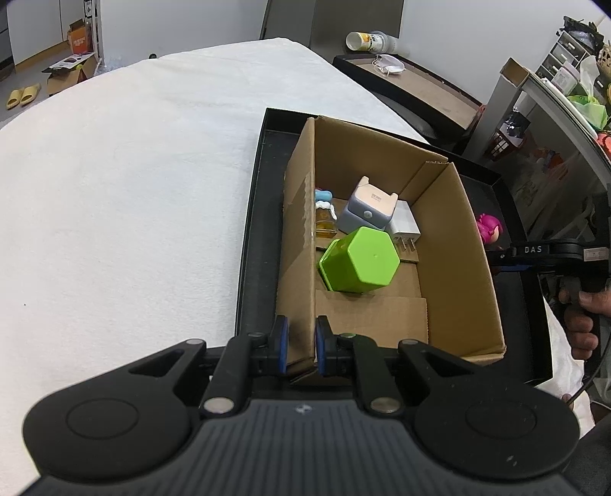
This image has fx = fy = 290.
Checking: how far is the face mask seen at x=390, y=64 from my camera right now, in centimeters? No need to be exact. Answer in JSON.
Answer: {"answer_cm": 68}
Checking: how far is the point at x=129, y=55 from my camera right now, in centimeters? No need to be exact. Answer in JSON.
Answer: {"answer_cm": 97}
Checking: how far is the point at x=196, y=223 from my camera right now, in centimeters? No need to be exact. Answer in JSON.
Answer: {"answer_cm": 27}
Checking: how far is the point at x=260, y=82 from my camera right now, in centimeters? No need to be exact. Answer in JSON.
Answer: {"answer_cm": 43}
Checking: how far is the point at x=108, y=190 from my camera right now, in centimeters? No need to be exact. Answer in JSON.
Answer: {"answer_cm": 26}
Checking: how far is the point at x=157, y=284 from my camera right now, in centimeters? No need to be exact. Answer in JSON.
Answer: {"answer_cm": 23}
